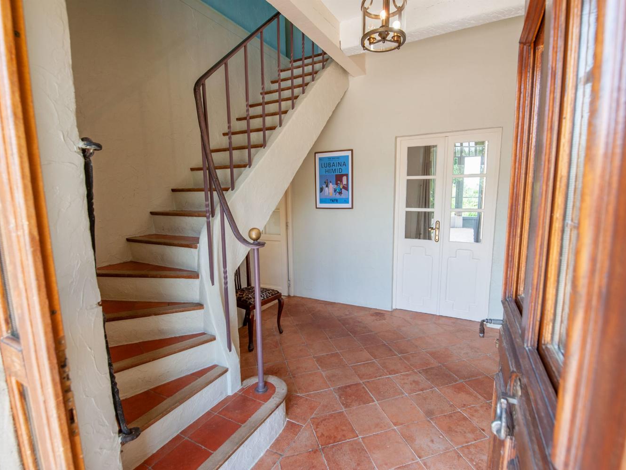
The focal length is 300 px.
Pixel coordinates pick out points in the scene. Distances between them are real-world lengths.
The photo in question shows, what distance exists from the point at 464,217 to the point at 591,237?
330 cm

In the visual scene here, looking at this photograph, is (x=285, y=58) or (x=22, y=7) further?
(x=285, y=58)

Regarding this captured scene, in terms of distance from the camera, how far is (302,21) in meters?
2.33

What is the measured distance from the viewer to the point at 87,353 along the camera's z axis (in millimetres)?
987

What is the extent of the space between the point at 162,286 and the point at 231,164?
0.99 m

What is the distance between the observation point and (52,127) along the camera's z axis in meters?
0.85

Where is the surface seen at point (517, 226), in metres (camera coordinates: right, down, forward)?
(0.66, -0.03, 0.94)

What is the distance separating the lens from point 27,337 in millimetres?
723

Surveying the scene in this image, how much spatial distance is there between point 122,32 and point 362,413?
11.7 feet

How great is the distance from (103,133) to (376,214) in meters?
2.82

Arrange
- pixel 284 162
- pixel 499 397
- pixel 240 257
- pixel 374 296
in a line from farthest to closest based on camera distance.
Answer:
pixel 374 296 > pixel 284 162 > pixel 240 257 > pixel 499 397

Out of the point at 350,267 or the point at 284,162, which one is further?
the point at 350,267

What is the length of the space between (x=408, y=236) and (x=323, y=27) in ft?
7.72

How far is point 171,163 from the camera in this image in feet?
9.74

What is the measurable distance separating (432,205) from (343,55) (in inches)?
73.7

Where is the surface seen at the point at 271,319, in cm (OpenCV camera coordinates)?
(-49, 101, 356)

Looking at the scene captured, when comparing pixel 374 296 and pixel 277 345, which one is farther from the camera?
pixel 374 296

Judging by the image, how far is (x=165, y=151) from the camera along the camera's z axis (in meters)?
2.90

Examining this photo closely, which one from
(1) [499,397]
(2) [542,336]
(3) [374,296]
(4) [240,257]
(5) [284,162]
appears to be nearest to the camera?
(2) [542,336]

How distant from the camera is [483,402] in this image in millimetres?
2101

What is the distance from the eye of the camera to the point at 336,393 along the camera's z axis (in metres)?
2.23

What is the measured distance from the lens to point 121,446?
1284 millimetres

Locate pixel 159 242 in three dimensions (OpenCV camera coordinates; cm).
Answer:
(-117, 6, 229)
